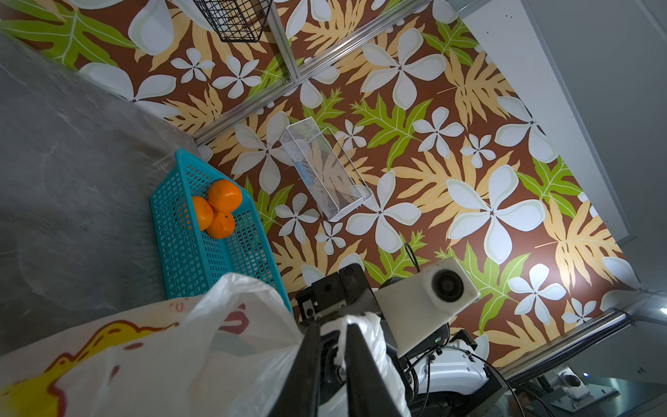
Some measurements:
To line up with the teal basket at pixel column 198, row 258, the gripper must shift left.
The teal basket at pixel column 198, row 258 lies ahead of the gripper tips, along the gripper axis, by 226 millimeters.
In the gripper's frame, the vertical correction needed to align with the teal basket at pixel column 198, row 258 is 142 millimeters down.
